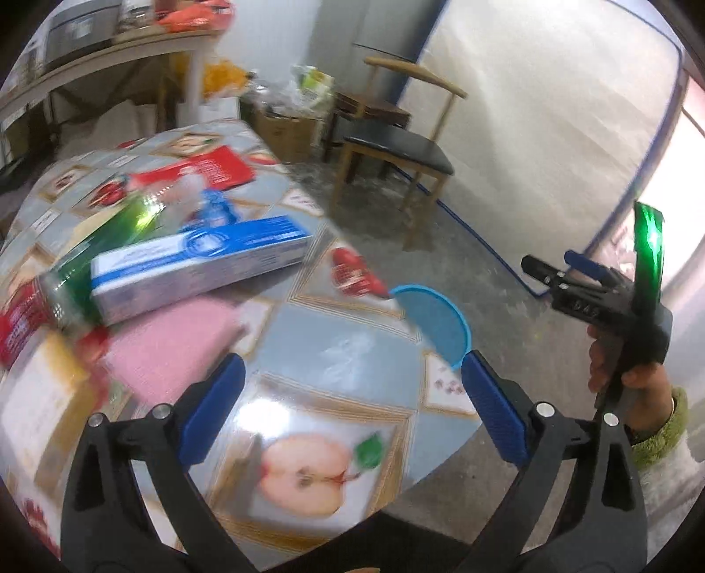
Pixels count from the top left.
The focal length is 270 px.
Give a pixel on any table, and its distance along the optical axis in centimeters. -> (x=344, y=326), 24.3 centimetres
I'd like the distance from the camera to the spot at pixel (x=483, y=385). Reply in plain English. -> The spot at pixel (x=483, y=385) sits about 8.9 centimetres away.
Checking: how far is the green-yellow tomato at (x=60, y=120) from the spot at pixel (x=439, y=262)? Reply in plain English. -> I can't answer that: there isn't a green-yellow tomato in the photo.
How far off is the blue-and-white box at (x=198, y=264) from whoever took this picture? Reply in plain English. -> Somewhere near 18.0 centimetres.
